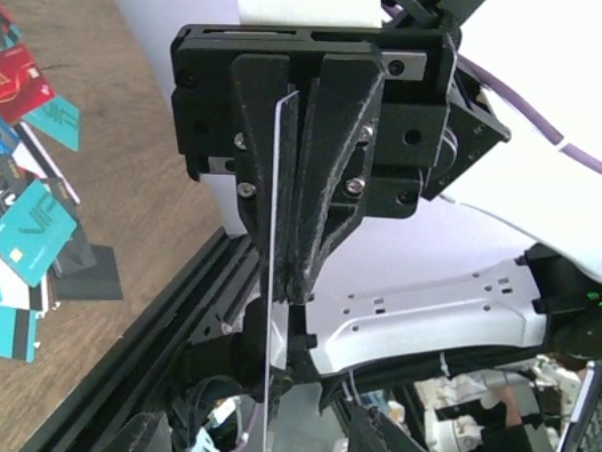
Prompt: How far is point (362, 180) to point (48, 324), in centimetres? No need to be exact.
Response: Estimated: 31 centimetres.

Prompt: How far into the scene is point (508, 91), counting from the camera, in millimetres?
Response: Roughly 338 millimetres from the viewpoint.

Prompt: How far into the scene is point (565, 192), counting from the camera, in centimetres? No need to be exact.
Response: I'd say 34 centimetres.

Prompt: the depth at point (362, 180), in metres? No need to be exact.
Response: Close to 0.19 metres.

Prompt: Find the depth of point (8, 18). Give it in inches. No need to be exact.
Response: I'd estimate 18 inches.

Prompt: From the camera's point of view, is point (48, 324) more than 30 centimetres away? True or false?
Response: True

